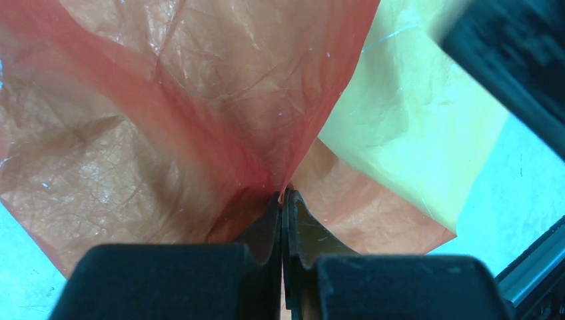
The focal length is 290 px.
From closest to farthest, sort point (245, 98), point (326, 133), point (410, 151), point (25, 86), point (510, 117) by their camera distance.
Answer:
point (25, 86)
point (245, 98)
point (326, 133)
point (410, 151)
point (510, 117)

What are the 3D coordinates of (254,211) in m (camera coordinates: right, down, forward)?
(-0.017, 0.028, 0.154)

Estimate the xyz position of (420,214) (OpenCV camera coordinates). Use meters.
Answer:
(0.098, 0.040, 0.212)

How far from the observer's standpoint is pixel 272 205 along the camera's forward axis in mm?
122

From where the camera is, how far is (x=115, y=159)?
0.12m

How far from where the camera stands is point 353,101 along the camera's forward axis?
0.560 feet

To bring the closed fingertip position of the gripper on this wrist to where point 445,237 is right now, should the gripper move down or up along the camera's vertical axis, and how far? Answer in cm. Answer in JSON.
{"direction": "down", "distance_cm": 4.3}

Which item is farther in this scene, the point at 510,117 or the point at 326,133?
the point at 510,117

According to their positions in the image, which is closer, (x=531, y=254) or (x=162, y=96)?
(x=162, y=96)

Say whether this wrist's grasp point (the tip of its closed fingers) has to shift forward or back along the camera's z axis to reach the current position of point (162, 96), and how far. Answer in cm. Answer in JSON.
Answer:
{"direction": "back", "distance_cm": 1.9}

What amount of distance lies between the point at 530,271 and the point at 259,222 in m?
0.34

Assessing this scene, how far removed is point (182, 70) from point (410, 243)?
19.0 centimetres

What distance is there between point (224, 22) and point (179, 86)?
0.04 m

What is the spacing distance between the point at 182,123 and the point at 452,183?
0.656 ft

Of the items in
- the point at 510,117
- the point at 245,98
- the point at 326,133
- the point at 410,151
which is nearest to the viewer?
the point at 245,98

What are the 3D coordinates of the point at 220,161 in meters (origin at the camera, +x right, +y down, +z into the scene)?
(-0.034, 0.000, 0.144)

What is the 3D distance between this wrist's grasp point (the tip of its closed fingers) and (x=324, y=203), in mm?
34

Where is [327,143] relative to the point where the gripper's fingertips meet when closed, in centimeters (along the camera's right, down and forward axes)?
(2.3, -2.9, 1.9)

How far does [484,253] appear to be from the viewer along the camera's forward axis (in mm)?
257

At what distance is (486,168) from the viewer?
24.3cm

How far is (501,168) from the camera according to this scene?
253mm

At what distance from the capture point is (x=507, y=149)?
0.834ft

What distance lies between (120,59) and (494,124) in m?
0.27

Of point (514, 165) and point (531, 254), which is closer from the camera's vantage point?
point (514, 165)

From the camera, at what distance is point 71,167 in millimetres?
115

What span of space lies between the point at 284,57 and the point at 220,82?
0.120ft

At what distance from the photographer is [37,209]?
4.38 inches
